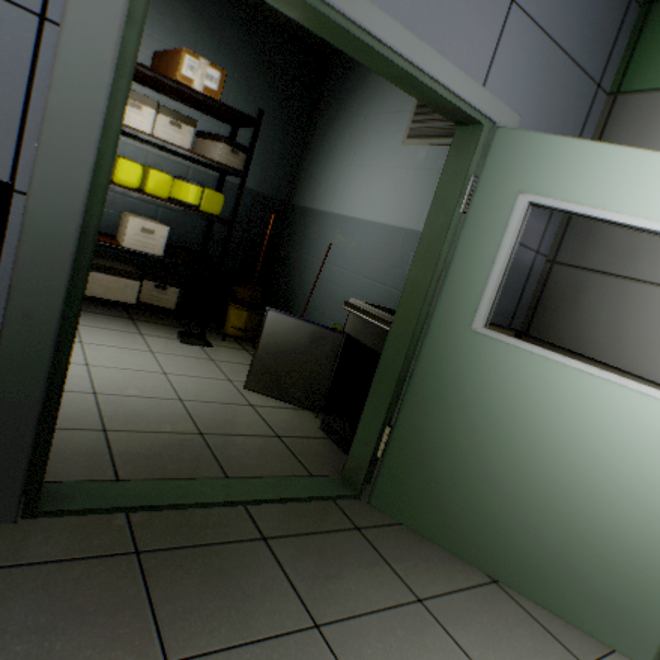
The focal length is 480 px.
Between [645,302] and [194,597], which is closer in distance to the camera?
[194,597]

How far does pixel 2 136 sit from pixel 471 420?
79.9 inches

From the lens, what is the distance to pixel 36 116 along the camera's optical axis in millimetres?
1562

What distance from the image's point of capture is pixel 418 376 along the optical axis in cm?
242

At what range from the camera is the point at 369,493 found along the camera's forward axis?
265 centimetres

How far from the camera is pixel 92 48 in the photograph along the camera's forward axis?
1555 mm

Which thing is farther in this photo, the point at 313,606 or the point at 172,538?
the point at 172,538

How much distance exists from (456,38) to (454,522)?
224 centimetres

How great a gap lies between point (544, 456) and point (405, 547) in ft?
2.67

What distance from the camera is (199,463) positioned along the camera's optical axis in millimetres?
2580

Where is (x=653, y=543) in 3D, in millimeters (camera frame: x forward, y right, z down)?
(1799, 1337, 883)

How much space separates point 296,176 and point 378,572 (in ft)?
15.8

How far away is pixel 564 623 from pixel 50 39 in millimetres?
2878

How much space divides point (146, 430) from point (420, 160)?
113 inches

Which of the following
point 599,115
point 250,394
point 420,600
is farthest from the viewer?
point 250,394

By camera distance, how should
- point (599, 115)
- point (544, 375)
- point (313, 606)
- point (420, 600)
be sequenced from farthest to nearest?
point (599, 115) → point (544, 375) → point (420, 600) → point (313, 606)

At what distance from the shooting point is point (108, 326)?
4538mm

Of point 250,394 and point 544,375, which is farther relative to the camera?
point 250,394

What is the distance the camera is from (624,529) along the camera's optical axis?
1.86 m

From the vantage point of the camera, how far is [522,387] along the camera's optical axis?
6.97 ft

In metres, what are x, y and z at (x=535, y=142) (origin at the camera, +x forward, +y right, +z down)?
(2.13, 0.95, -0.86)

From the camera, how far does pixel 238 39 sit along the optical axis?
17.1 feet

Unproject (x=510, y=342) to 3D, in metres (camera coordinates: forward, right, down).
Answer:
(2.15, 0.85, 0.06)
